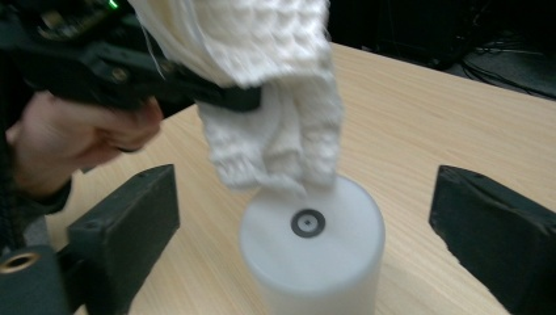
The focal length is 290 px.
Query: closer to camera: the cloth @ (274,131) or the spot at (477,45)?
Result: The cloth @ (274,131) is closer to the camera.
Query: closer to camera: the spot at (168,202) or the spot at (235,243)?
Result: The spot at (168,202) is closer to the camera.
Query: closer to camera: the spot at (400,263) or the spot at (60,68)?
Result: The spot at (60,68) is closer to the camera.
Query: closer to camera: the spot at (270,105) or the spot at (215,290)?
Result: The spot at (270,105) is closer to the camera.
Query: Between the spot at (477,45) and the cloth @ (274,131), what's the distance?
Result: I get 2065mm.
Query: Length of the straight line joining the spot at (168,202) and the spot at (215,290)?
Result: Around 210mm.
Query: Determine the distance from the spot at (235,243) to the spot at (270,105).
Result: 195mm or so.
